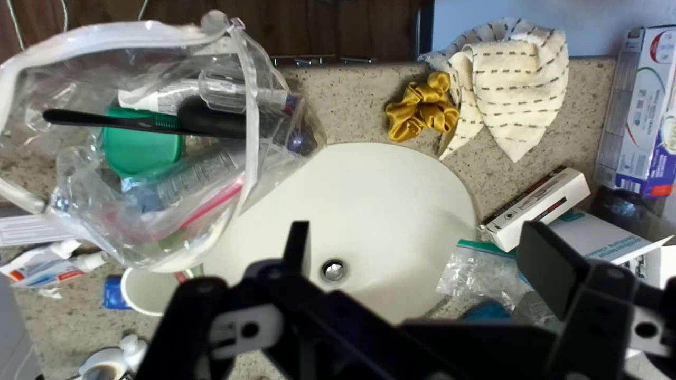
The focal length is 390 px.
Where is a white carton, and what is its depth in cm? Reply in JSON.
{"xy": [538, 206], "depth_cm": 56.9}
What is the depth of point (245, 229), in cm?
53.7
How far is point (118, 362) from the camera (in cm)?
51.9
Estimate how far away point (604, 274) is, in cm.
11.4
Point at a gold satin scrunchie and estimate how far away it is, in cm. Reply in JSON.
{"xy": [421, 110], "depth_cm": 49.8}
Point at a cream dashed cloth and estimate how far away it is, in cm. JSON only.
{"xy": [515, 95], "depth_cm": 48.6}
